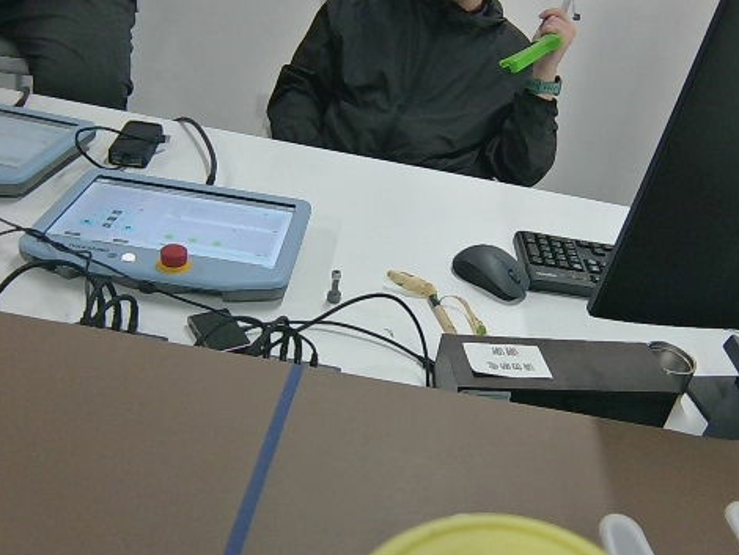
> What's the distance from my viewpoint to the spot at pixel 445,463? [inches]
20.7 in
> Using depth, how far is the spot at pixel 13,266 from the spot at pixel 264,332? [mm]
355 mm
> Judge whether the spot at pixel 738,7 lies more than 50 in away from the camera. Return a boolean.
false
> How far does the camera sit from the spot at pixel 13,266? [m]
0.833 m
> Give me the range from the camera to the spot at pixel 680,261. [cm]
62.4 cm
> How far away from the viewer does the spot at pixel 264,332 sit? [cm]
65.4 cm
